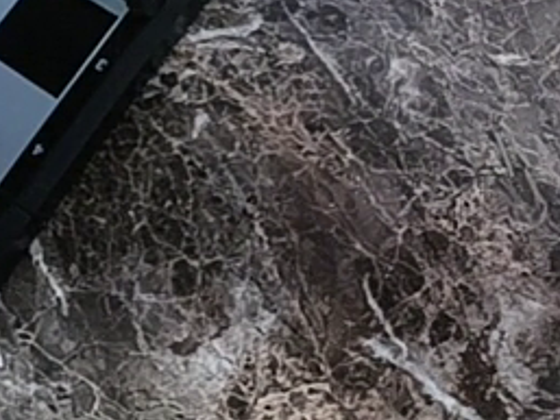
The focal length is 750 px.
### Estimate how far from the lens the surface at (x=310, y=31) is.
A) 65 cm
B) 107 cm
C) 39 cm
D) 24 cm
D

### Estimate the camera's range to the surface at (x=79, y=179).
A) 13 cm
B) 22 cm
B

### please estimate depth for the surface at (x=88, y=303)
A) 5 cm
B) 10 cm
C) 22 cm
C

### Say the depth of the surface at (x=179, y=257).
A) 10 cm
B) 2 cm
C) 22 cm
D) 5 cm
C

